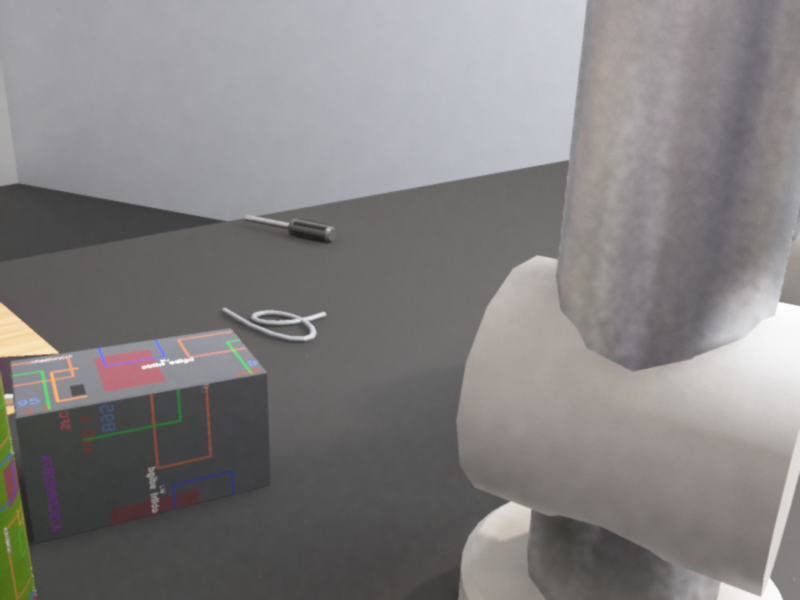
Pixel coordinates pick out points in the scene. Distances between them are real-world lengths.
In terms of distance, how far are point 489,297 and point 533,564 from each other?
1.498 ft

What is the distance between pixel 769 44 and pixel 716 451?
12.1 centimetres

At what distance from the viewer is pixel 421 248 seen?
0.91 m

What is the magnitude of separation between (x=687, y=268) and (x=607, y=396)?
1.93 inches

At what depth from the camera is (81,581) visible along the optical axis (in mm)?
353

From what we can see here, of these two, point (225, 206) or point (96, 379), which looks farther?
point (225, 206)

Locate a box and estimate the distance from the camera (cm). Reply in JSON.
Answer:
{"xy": [139, 429], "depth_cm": 38.3}

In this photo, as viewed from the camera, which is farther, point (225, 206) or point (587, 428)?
point (225, 206)

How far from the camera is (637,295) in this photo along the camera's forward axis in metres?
0.24

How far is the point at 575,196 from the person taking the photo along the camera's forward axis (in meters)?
0.26

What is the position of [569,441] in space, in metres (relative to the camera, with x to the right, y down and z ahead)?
(0.058, 0.048, 0.258)

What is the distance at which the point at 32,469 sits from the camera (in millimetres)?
364

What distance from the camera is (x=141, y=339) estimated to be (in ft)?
2.05

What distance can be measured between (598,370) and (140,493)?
0.26 m

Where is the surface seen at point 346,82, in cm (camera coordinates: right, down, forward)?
(-21.3, -86.8, 302.2)

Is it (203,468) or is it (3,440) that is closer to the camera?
(3,440)

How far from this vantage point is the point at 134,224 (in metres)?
3.42

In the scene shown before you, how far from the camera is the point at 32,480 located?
0.37 metres
